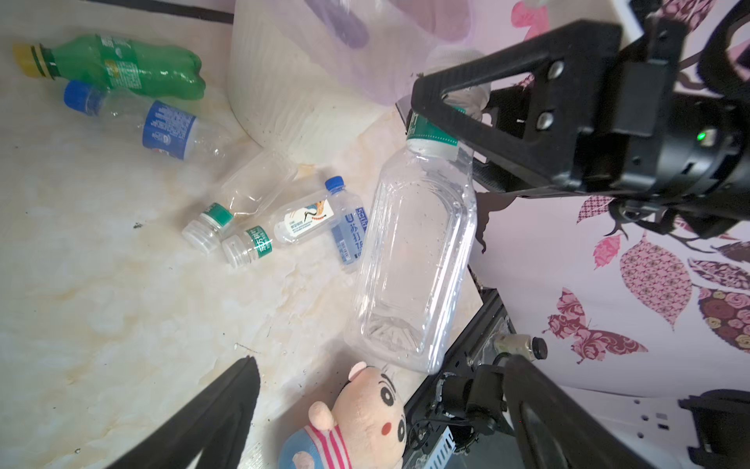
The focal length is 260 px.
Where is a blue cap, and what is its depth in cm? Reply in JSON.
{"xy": [82, 96], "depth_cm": 28.2}
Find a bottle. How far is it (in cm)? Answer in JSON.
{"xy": [102, 61], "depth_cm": 29.0}
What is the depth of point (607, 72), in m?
0.11
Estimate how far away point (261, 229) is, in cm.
35.3
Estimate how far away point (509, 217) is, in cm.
64.4
